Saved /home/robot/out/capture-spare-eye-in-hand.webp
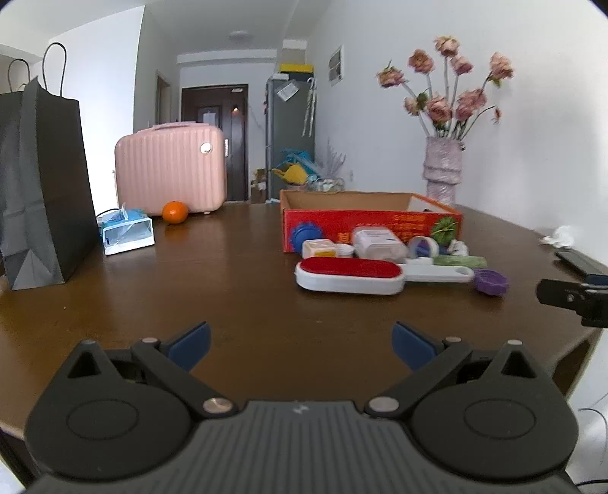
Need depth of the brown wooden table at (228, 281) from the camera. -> Roughly 35.7 cm.
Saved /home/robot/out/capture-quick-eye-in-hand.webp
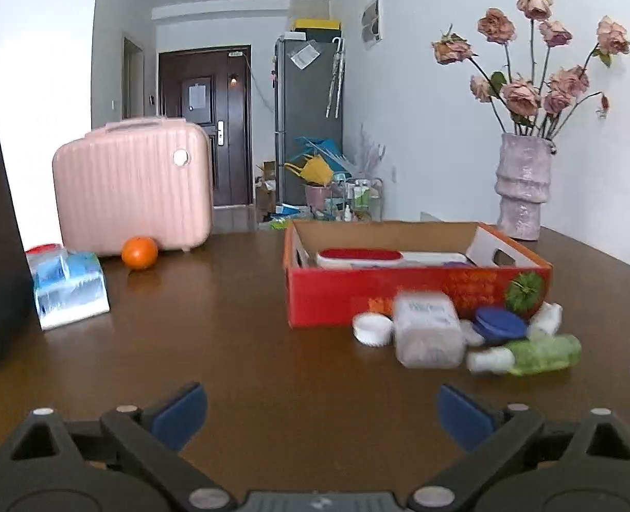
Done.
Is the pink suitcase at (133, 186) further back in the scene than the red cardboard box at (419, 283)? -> Yes.
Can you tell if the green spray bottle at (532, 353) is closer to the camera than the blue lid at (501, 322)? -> Yes.
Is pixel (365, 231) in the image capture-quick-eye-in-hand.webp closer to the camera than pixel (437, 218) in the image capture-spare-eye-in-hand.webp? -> No.
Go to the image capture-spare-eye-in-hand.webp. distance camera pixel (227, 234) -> Roughly 54.8 cm.
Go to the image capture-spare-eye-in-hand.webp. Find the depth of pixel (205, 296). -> Roughly 32.0 cm.
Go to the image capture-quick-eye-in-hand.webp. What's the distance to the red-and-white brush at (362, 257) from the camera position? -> Roughly 56.5 cm.
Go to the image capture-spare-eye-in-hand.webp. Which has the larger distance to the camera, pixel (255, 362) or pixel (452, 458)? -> Pixel (255, 362).
